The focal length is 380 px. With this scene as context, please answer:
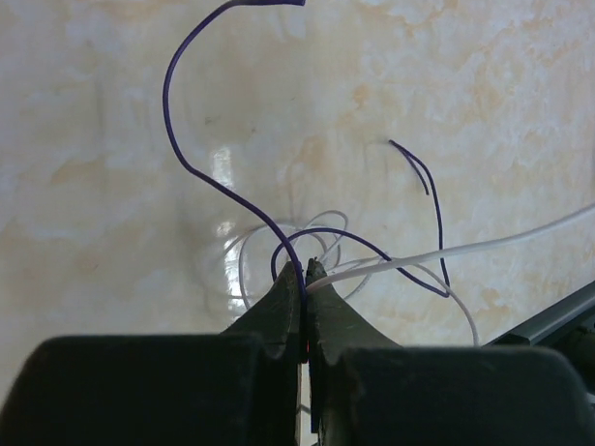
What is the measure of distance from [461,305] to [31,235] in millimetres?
286

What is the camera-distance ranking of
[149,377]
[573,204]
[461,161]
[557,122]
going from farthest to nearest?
[573,204] > [557,122] > [461,161] > [149,377]

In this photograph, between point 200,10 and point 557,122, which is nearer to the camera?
point 200,10

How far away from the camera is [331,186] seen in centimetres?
22.0

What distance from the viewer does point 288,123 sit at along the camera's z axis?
7.90 inches

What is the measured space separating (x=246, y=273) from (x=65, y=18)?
133 mm

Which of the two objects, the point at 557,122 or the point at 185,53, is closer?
the point at 185,53

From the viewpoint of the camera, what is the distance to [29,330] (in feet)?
0.49

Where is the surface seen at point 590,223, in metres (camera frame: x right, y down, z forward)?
(0.333, 0.001, 0.420)

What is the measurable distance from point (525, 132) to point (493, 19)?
0.10 metres

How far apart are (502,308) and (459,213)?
0.381 feet

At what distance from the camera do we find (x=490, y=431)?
0.03 metres

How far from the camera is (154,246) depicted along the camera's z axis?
0.17 meters

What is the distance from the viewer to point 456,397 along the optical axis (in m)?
0.03

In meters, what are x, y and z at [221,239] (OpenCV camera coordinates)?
(-0.038, 0.008, 0.187)

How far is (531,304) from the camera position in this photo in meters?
0.37

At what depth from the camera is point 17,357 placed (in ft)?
0.48

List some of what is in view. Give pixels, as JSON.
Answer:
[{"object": "dark purple wire", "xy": [164, 91]}, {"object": "white wire", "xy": [474, 247]}]
